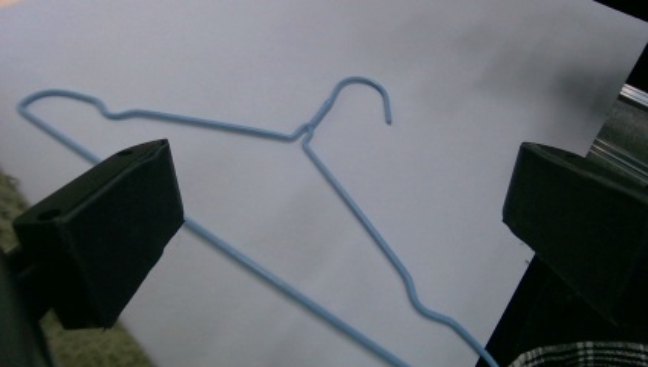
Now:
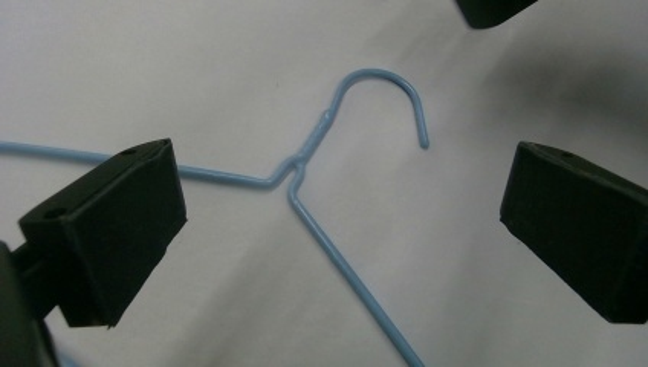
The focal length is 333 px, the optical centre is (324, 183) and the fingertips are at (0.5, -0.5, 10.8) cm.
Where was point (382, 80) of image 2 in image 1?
[365, 84]
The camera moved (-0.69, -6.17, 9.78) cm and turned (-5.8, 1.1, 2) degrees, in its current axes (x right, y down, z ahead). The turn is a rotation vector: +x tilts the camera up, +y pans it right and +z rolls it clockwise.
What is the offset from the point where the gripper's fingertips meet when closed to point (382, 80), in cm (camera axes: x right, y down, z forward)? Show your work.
Same point in image 1: (365, 84)
Lens distortion: small
Without the rotation = (365, 84) rotated by (5.8, -1.1, -2) degrees = (356, 45)
Shift in y = 45 − 80 = -35 px
Pixels from centre = 45 − 183 = -138 px
Depth = (focal length × move down − pixels from centre × move ahead) ÷ shift = (333 × (-6.17) − (-138) × 9.78) ÷ (-35) = (-2054.61 − (-1349.64)) ÷ (-35) = -704.97 ÷ (-35) = 20.1 cm
Right of the camera = (x − centre x) × depth ÷ focal length = (382 − 324) × 20.1 ÷ 333 = 3.5 cm
Down from the camera = (y − centre y) × depth ÷ focal length = (80 − 183) × 20.1 ÷ 333 = -6.2 cm
Offset = (right, down, depth) − fingertips = (3.5, -6.2, 20.1) − (0.5, -0.5, 10.8) = (3.0, -5.7, 9.3) cm
Is that point where the fingertips would close? no
